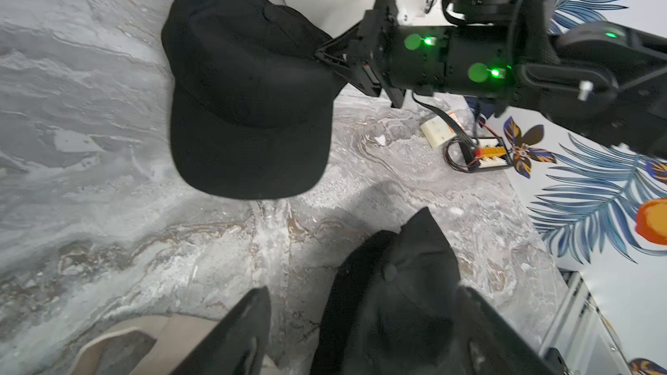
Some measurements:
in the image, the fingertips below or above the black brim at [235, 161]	below
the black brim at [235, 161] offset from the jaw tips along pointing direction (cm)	20.9
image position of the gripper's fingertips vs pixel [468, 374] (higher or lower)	higher
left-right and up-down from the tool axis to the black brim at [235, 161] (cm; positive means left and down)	[+14.5, +6.3]
